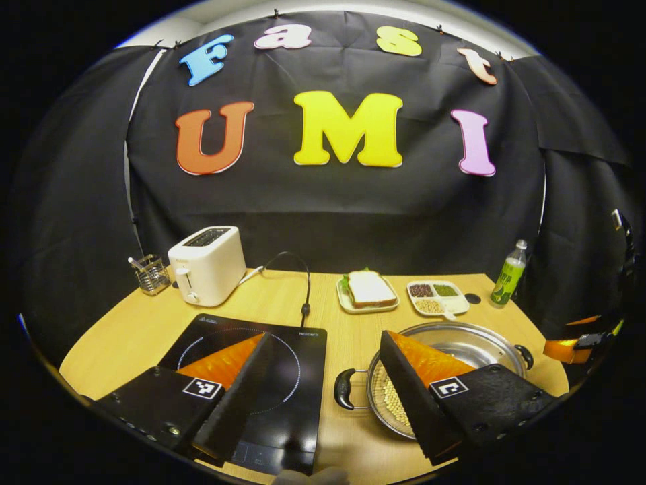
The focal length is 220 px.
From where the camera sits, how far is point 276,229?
668 millimetres

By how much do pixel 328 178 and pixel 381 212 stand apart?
0.20m

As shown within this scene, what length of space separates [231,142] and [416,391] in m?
0.75

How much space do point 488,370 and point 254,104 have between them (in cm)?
79.8

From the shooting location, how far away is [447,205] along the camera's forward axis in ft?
2.05

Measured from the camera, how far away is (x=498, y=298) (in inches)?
15.22

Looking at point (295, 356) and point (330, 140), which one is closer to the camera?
point (295, 356)

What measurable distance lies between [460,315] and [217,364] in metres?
0.50

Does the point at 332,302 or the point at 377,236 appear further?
the point at 377,236

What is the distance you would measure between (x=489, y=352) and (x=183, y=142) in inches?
40.59

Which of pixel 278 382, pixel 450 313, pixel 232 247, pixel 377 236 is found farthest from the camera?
pixel 377 236

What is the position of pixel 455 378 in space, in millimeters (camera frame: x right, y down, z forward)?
(59, 70, 64)

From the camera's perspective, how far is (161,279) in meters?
0.47

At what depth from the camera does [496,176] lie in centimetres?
55.8

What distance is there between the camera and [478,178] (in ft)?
1.89

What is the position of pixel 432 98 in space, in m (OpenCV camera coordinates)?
(0.357, -0.552, 0.491)

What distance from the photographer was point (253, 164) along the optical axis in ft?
1.98

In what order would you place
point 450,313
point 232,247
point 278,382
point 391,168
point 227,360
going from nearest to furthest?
point 227,360, point 278,382, point 450,313, point 232,247, point 391,168

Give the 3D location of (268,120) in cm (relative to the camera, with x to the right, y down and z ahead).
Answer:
(-17.3, -42.9, 55.2)

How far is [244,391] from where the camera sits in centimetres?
7.7

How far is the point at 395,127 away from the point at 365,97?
0.15 meters

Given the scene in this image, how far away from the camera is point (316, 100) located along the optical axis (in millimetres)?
528

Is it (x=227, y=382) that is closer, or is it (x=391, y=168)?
(x=227, y=382)
